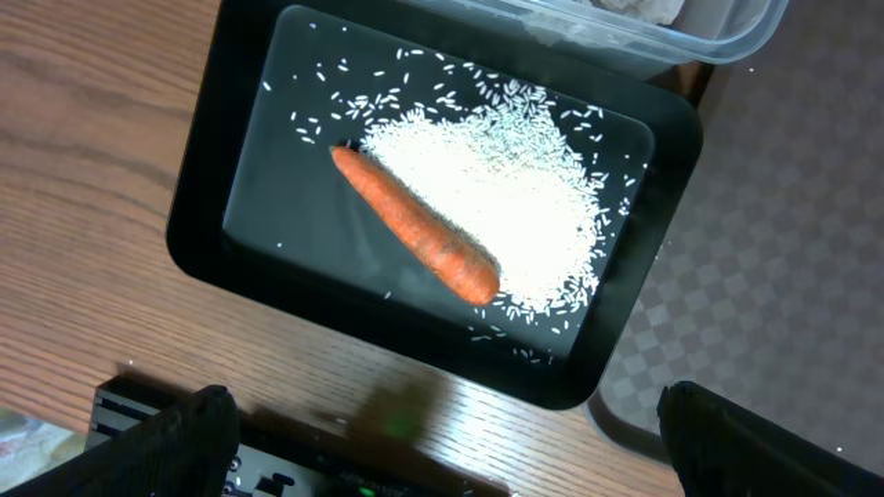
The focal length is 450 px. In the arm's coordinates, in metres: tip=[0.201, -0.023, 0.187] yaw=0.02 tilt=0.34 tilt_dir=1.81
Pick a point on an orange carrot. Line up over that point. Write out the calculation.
Orange carrot: pixel (459, 264)
Spot straight below the gripper: (464, 270)
Gap right in the picture ~ -0.004 m
Gap up in the picture ~ 0.004 m
Picture right, in the arm's axes = (cos(yaw), sin(yaw)) = (cos(0.02), sin(0.02)) = (1.000, 0.020)
Picture up, in the arm's axes = (-sin(yaw), cos(yaw)) = (-0.020, 1.000)
Move = gap right * picture right + gap up * picture up = -0.004 * (1.000, 0.020) + 0.004 * (-0.020, 1.000) = (-0.004, 0.004) m
New position = tip + move = (0.201, -0.023) + (-0.004, 0.004) = (0.197, -0.019) m
Distance to move = sqrt((-0.004)**2 + 0.004**2) = 0.006 m
Lined up to begin with (within 0.02 m)? 0.006 < 0.02, so yes
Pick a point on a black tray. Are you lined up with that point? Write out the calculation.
Black tray: pixel (263, 243)
Spot straight below the gripper: (464, 270)
Gap right in the picture ~ -0.138 m
Gap up in the picture ~ 0.010 m
Picture right, in the arm's axes = (cos(yaw), sin(yaw)) = (cos(0.02), sin(0.02)) = (1.000, 0.020)
Picture up, in the arm's axes = (-sin(yaw), cos(yaw)) = (-0.020, 1.000)
Move = gap right * picture right + gap up * picture up = -0.138 * (1.000, 0.020) + 0.010 * (-0.020, 1.000) = (-0.138, 0.007) m
New position = tip + move = (0.201, -0.023) + (-0.138, 0.007) = (0.063, -0.016) m
Distance to move = sqrt((-0.138)**2 + 0.007**2) = 0.138 m
Lined up (within 0.02 m)? 0.138 >= 0.02, so no
